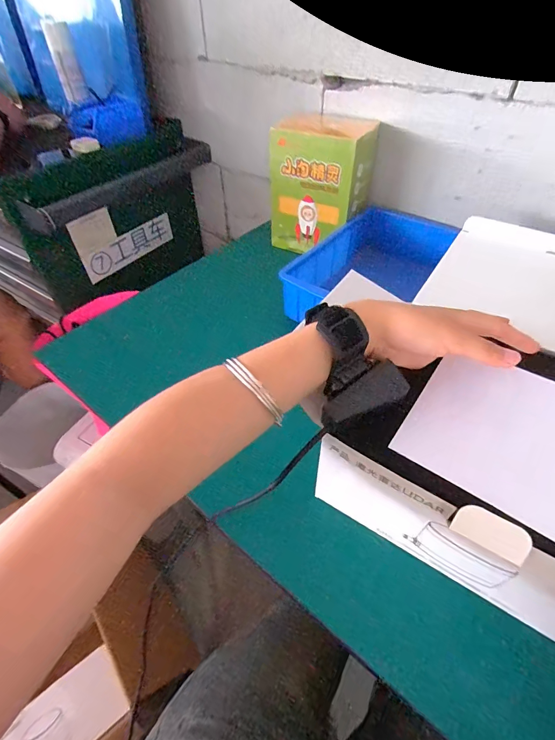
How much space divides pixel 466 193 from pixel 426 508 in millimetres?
553

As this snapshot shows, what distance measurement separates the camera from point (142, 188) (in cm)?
86.0

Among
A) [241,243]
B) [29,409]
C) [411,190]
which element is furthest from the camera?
[29,409]

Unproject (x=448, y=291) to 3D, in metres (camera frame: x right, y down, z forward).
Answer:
(0.204, -0.093, 0.439)

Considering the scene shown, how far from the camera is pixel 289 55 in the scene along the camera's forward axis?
64.6cm

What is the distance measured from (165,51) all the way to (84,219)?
0.42 metres

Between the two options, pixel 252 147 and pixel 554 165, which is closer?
pixel 554 165

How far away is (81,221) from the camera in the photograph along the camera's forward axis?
75.3cm

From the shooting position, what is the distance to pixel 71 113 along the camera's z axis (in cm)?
79.8

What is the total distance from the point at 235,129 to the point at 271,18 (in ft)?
0.78

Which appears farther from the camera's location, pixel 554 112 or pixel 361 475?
pixel 554 112

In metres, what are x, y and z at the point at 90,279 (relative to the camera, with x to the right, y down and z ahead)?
(-0.438, -0.212, 0.859)

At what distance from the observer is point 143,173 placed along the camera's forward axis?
847mm

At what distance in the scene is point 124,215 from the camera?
2.788 feet

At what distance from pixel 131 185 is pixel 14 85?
20.97 inches

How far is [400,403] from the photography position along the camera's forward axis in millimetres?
297

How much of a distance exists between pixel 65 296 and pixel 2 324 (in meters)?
0.32

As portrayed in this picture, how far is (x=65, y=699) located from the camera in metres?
0.68

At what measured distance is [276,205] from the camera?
2.287 ft

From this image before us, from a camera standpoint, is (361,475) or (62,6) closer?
(361,475)

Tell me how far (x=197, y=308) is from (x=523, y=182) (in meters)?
0.59

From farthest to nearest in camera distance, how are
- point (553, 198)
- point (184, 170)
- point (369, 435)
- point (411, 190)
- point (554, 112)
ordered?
point (184, 170) → point (411, 190) → point (553, 198) → point (554, 112) → point (369, 435)

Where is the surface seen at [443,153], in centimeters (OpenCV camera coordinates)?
(26.8, -35.0, 59.4)
